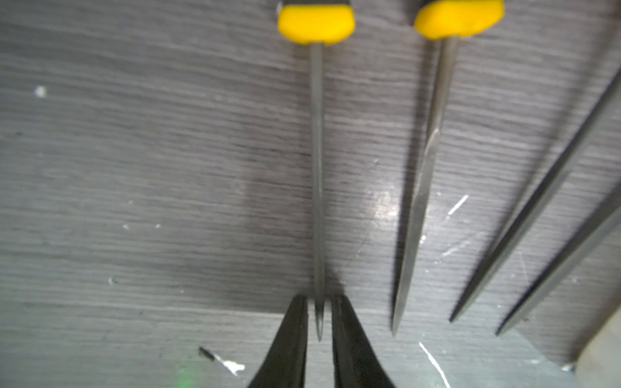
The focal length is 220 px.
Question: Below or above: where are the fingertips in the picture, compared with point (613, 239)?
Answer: Below.

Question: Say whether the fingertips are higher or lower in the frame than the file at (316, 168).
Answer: Lower.

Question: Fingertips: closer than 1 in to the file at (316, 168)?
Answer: No.

